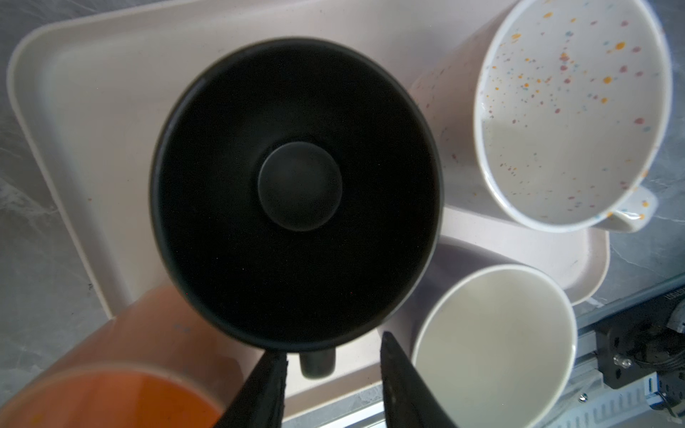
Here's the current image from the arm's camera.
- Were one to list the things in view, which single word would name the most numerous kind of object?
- Mugs
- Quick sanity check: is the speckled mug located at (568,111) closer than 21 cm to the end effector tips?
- Yep
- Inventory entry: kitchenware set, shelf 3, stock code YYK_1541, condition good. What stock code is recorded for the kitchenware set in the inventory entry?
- The recorded stock code is YYK_1541.
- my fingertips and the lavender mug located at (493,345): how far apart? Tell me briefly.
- About 12.1 cm from the lavender mug located at (493,345).
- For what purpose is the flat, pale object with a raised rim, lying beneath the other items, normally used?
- It is normally used for holding or carrying several items together.
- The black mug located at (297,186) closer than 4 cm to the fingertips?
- Nope
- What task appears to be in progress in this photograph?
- Handling mugs on a tray
